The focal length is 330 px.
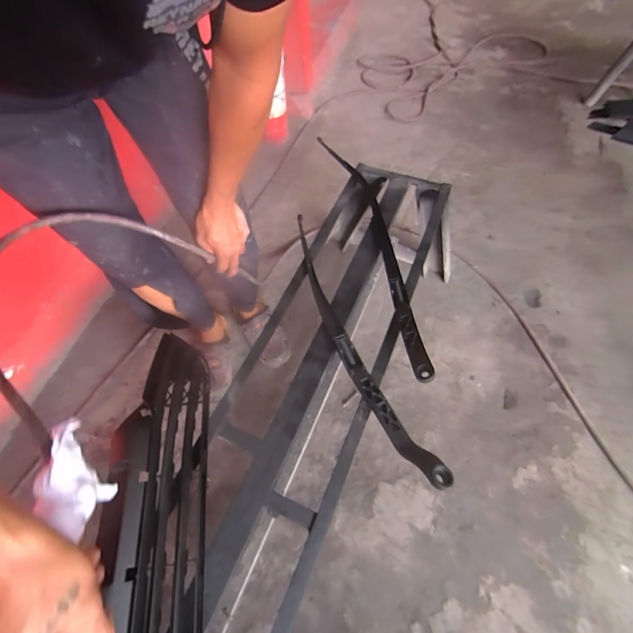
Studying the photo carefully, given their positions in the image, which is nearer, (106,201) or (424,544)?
(106,201)

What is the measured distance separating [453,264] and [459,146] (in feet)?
2.373

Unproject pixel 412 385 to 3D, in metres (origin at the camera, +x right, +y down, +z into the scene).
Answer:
(0.280, 0.200, 0.969)

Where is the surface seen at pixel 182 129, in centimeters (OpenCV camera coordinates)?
(-20.7, -28.9, 51.5)

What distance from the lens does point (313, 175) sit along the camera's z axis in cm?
138.1

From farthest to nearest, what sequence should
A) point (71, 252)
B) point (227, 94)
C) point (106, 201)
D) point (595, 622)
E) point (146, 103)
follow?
point (71, 252), point (595, 622), point (106, 201), point (146, 103), point (227, 94)

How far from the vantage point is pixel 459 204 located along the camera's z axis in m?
1.243

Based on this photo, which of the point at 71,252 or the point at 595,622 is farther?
the point at 71,252

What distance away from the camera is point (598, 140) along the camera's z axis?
4.581ft

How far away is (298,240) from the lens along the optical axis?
118.9cm

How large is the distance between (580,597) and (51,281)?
1.482m

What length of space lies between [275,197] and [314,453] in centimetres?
95.0

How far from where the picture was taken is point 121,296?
1037 millimetres

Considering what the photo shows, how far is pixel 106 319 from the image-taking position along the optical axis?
104.5 centimetres

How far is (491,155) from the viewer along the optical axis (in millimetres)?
1502

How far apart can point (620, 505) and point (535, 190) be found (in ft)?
3.586

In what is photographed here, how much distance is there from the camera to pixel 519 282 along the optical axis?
111.8cm

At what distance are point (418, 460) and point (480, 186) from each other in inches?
52.09

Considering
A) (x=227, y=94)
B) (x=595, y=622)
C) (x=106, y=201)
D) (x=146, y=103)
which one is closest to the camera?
(x=227, y=94)

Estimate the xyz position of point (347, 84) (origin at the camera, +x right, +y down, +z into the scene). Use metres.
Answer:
(0.159, -1.177, 1.692)

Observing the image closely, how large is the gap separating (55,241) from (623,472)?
5.144 ft

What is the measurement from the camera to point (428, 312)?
3.511ft

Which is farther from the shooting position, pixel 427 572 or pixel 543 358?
pixel 543 358
